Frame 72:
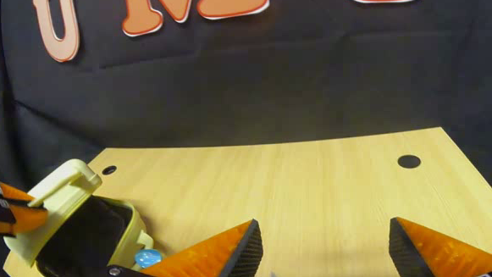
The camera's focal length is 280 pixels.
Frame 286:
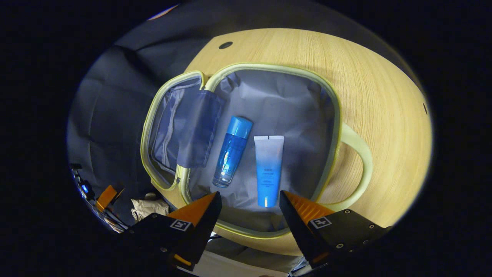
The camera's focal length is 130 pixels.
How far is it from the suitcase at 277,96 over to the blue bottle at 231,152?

around 5.7in

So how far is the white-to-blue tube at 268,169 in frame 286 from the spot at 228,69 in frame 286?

around 8.9in

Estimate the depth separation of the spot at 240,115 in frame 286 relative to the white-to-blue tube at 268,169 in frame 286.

around 2.2in

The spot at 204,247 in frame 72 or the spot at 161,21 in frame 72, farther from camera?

the spot at 161,21 in frame 72

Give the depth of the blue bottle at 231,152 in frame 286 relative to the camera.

around 8.5in

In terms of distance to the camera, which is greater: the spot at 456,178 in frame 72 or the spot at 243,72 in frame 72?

the spot at 243,72 in frame 72

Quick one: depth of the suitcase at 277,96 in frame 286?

around 8.4in

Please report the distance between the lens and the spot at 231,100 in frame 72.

around 26.2in

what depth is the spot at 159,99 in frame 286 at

around 11.7in

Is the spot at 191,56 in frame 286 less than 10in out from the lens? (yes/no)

no

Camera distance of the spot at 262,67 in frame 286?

around 6.9in

